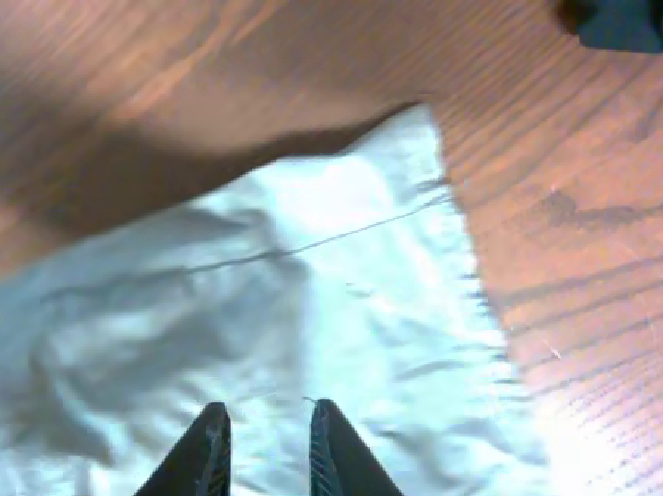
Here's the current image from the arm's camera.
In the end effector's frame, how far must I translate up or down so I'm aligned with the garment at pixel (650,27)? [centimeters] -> Up: 7.9 cm.
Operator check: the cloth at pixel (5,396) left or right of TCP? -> Left.
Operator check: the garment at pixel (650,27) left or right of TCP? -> Right.
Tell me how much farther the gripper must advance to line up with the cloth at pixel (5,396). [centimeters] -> About 22.1 cm.
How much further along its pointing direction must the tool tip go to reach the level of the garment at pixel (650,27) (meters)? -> About 0.163 m.
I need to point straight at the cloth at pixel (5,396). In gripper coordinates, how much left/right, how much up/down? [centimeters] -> Left: 20.9 cm and down: 17.8 cm.
